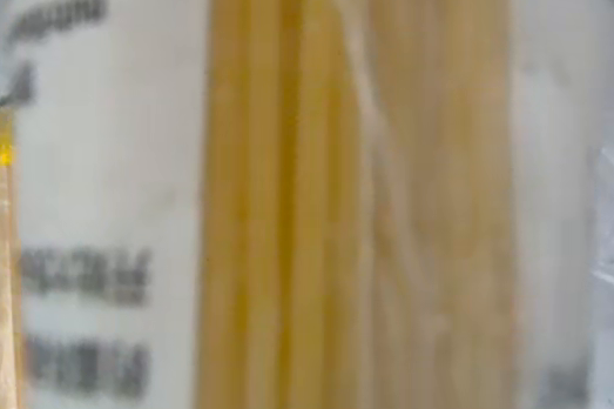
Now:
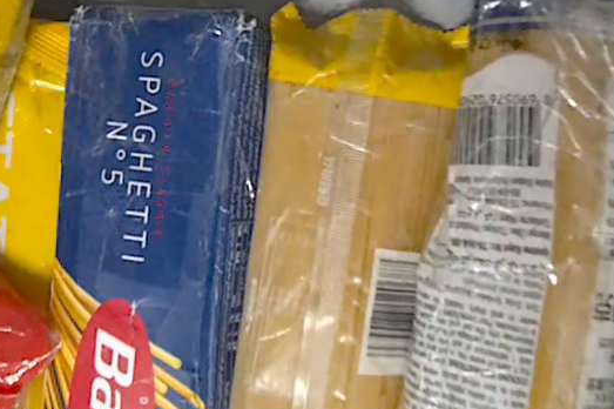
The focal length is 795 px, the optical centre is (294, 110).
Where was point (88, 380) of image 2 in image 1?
out of view
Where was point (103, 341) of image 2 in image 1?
out of view
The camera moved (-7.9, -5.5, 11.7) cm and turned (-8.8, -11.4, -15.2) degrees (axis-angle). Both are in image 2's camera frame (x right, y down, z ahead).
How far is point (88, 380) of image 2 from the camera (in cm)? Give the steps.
Match in image 1: out of view, so can't triangulate
Estimated depth ≈ 27.3 cm
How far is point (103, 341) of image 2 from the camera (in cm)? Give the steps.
Match in image 1: out of view, so can't triangulate
Estimated depth ≈ 27.3 cm
